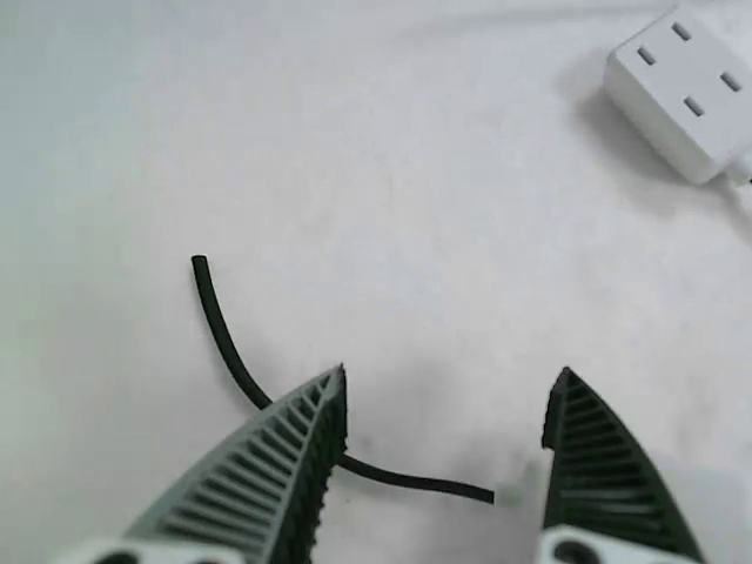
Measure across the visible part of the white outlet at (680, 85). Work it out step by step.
True span: about 5.0 cm
Opposite edges: (636, 34), (741, 154)
Apparent span = sqrt((741 - 636)^2 + (154 - 34)^2) = 159 px
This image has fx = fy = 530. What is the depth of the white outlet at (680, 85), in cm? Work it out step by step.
Depth = focal length * true span / apparent span = 530 * 5.0 / 159 = 16.7 cm
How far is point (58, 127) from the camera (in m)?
0.221
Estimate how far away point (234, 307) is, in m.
0.183
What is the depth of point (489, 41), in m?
0.204
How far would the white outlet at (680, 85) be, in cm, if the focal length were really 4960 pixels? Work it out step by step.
Depth = focal length * true span / apparent span = 4960 * 5.0 / 159 = 156.0 cm
